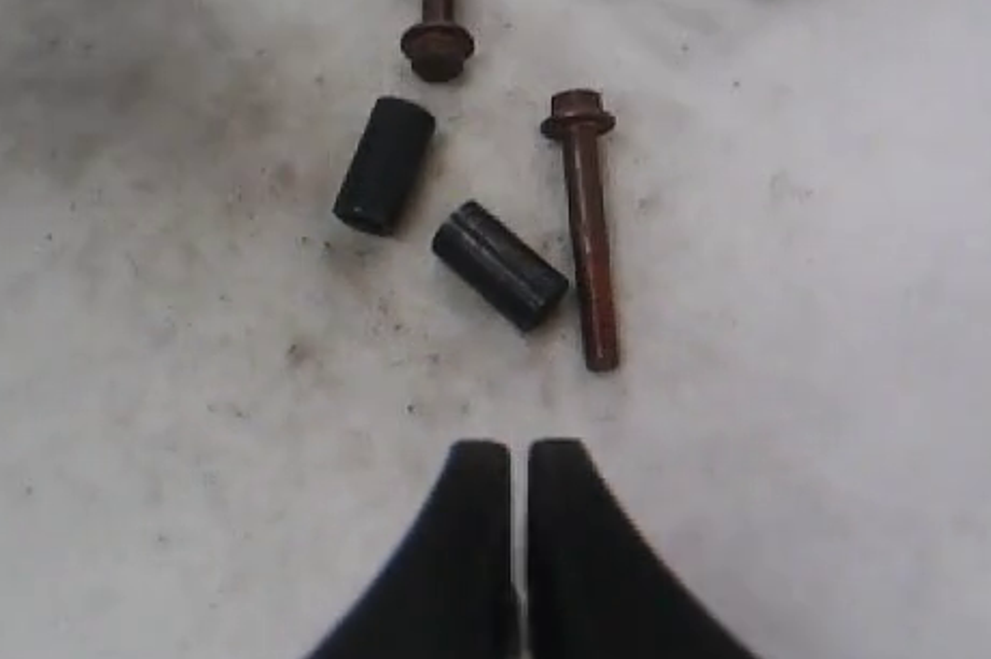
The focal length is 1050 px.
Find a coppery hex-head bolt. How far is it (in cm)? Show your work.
Pixel: (576, 121)
Endpoints: (577, 91), (582, 336)
Apparent size = sqrt((582 - 577)^2 + (336 - 91)^2) = 245 px
True size ≈ 6.6 cm
Depth = focal length * true size / apparent size = 1050 * 6.6 / 245 = 28.3 cm
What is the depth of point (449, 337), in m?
0.277
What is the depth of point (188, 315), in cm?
28.0
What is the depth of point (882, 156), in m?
0.292
